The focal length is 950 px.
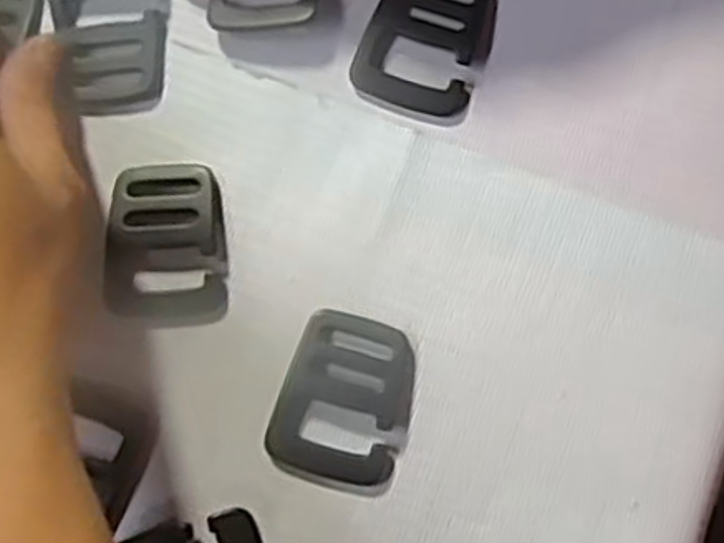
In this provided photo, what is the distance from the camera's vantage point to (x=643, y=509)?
0.842 feet

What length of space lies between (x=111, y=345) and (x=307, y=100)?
0.09 meters

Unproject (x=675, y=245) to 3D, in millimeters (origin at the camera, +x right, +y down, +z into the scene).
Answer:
(87, -7, 260)

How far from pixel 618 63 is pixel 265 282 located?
0.390 feet

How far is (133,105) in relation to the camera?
11.04 inches

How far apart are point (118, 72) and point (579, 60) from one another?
0.443 feet

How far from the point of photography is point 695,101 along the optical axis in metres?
0.26

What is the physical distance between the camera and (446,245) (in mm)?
268

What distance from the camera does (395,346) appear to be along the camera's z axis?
265mm

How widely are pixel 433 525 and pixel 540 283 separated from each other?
7.1cm

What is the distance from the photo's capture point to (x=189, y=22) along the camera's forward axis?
0.28 metres

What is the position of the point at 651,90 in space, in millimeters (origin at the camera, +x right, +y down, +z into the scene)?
(84, -52, 265)

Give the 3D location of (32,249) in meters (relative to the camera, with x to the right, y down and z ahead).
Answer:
(-0.076, -0.006, 0.227)

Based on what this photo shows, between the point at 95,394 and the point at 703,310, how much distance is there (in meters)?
0.17

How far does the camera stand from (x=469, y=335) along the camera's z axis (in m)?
0.27

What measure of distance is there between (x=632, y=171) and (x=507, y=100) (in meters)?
0.04

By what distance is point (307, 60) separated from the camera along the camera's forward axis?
276mm

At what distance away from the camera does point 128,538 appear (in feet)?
0.89
